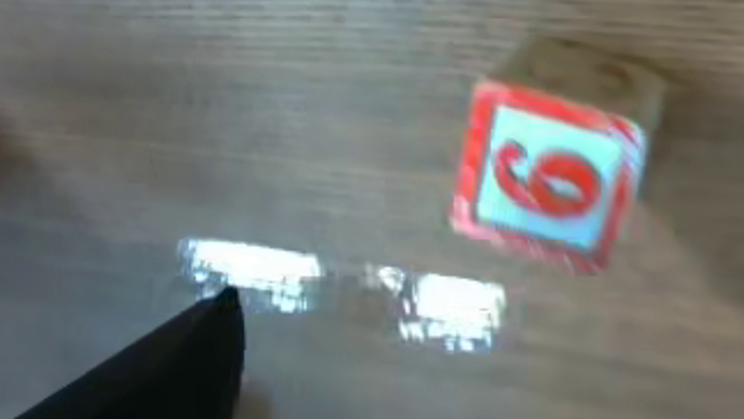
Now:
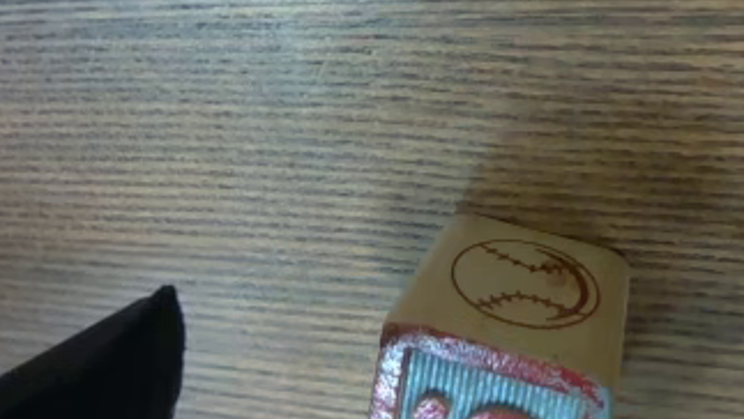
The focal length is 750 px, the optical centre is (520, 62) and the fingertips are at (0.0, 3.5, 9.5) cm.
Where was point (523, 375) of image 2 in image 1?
[579, 124]
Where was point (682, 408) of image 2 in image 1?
[701, 203]
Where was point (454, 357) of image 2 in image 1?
[528, 114]
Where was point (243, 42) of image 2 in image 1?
out of view
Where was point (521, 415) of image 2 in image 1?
[577, 158]
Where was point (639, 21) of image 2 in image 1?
out of view
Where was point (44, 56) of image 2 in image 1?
out of view
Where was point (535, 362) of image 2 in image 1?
[589, 112]
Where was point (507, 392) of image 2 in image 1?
[567, 140]
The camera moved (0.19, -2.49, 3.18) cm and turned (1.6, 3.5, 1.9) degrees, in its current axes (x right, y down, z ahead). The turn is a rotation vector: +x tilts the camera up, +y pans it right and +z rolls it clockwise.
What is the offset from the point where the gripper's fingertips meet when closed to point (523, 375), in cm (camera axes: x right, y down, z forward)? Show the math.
Same point in image 1: (579, 124)
Lens distortion: small
Corrected for the turn = (579, 124) rotated by (-1.6, -3.5, -1.9) degrees = (536, 144)
Parallax in y = 144 - 375 = -231 px
Pixels from centre = 144 - 62 = 82 px
Depth = (focal length · move down - pixels from centre · move ahead) / parallax = (750 · (-2.49) - 82 · 3.18) / (-231) = (-1867.5 - 260.76) / (-231) = -2128.26 / (-231) = 9.2 cm
Right of the camera = (x - centre x) · depth / focal length = (523 - 520) · 9.2 / 750 = 0.0 cm
Down from the camera = (y - centre y) · depth / focal length = (375 - 62) · 9.2 / 750 = 3.8 cm
From the fingertips = (right, down, depth) - fingertips = (0.0, 3.8, 9.2) - (0.0, 3.5, 9.5) = (0.0, 0.3, -0.3) cm
Between the fingers? yes
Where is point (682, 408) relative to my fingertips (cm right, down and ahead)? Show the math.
Same point in image 1: (701, 203)
Lens distortion: small
Corrected for the turn = (701, 203) rotated by (-1.6, -3.5, -1.9) degrees = (659, 218)
Parallax in y = 218 - 408 = -190 px
Pixels from centre = 218 - 62 = 156 px
Depth = (focal length · move down - pixels from centre · move ahead) / parallax = (750 · (-2.49) - 156 · 3.18) / (-190) = (-1867.5 - 496.08) / (-190) = -2363.58 / (-190) = 12.4 cm
Right of the camera = (x - centre x) · depth / focal length = (682 - 520) · 12.4 / 750 = 2.7 cm
Down from the camera = (y - centre y) · depth / focal length = (408 - 62) · 12.4 / 750 = 5.7 cm
From the fingertips = (right, down, depth) - fingertips = (2.7, 5.7, 12.4) - (0.0, 3.5, 9.5) = (2.7, 2.2, 2.9) cm
Between the fingers? no
